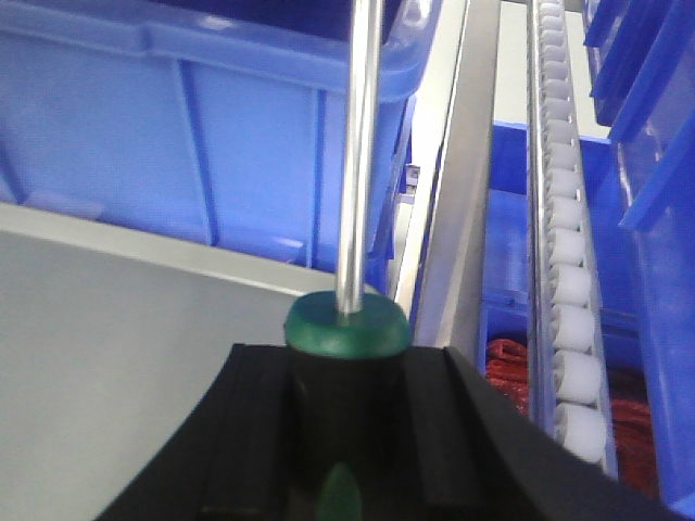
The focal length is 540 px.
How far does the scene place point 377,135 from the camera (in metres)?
0.293

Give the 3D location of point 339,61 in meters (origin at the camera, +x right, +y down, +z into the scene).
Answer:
(-0.003, -0.077, 0.228)

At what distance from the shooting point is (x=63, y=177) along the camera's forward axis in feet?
1.109

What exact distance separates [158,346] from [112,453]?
6.2 cm

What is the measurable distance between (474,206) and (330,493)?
315 mm

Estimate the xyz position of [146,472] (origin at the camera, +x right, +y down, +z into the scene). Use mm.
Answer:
(-28, 32, 75)

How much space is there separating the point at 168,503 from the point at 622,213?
0.431 metres

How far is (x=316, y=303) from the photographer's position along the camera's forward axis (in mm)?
111

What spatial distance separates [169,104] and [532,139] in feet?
1.295

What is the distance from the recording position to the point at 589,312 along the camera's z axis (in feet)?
1.221

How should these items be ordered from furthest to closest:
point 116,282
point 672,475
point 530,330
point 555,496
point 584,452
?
point 530,330, point 116,282, point 584,452, point 672,475, point 555,496

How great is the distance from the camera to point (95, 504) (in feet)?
0.839

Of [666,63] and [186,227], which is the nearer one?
[186,227]

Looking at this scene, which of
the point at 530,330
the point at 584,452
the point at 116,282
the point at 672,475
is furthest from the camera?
the point at 530,330

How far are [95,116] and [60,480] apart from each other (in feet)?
0.609

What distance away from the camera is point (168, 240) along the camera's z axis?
348 millimetres

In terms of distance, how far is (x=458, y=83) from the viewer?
503 millimetres

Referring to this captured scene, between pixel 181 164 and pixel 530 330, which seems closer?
pixel 181 164

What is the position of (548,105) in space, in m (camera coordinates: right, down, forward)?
(0.209, -0.143, 0.560)

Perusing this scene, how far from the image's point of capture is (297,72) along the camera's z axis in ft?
0.761

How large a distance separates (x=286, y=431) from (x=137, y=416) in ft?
0.731

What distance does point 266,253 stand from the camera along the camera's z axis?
0.348m

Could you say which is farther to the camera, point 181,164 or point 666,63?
point 666,63
